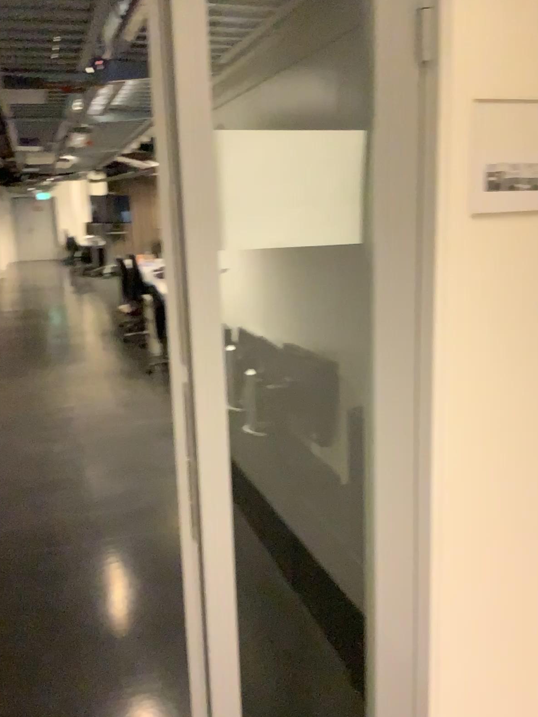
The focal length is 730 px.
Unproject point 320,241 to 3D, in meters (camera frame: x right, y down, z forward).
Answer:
(0.10, -0.23, 1.40)

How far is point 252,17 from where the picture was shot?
100 inches

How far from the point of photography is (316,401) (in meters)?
2.78

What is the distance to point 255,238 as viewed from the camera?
1.38 metres

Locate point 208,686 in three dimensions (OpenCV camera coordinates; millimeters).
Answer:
(-124, 670, 1482)

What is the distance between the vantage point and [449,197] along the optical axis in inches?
55.4

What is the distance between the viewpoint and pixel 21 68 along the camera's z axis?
293cm

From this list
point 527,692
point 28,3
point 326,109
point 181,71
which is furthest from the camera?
point 326,109

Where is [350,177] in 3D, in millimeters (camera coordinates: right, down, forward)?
(157, -346, 1389)

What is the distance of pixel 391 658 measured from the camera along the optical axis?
5.21 ft

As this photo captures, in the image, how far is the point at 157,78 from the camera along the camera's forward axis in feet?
4.17

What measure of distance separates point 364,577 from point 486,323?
23.4 inches

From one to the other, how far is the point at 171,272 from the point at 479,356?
2.17 feet

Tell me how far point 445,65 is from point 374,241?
1.14 ft

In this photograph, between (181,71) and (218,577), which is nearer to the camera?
(181,71)

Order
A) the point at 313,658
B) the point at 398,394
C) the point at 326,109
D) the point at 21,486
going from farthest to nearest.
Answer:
the point at 21,486
the point at 326,109
the point at 313,658
the point at 398,394

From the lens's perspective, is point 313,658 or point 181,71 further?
point 313,658

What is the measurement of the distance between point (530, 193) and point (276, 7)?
1405 millimetres

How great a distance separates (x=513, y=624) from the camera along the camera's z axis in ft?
5.54

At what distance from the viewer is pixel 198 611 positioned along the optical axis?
1.47 meters

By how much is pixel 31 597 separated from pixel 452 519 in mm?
2013

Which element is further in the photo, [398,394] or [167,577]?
[167,577]

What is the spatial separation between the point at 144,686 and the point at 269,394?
1.18 metres
